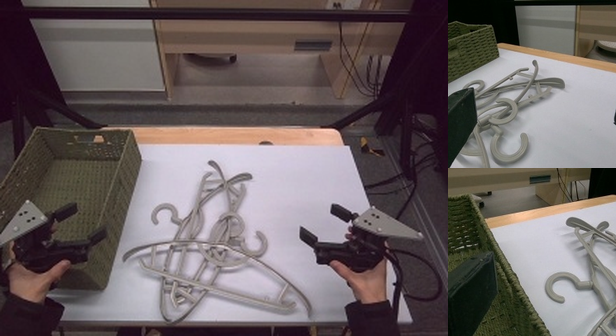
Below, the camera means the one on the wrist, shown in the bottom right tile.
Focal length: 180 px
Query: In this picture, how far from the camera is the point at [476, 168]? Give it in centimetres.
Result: 133.2
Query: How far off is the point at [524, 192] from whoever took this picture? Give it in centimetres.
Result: 224.5
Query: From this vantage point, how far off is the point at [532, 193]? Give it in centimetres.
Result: 223.0
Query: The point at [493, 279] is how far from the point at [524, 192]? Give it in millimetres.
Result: 2281
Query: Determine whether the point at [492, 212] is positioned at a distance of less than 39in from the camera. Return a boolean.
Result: false
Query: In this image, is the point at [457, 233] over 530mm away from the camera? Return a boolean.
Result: false
